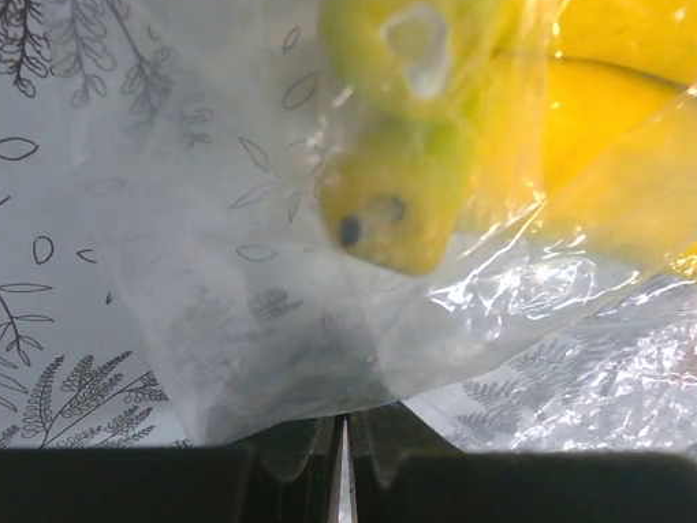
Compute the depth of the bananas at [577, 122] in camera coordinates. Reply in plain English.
The bananas at [577, 122] sits about 11.1 cm away.
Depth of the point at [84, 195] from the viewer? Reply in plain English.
9.8 cm or so.
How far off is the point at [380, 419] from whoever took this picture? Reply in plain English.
Its depth is about 9.0 cm.
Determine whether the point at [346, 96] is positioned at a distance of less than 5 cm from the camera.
no
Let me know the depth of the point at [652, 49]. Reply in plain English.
10.6 cm.
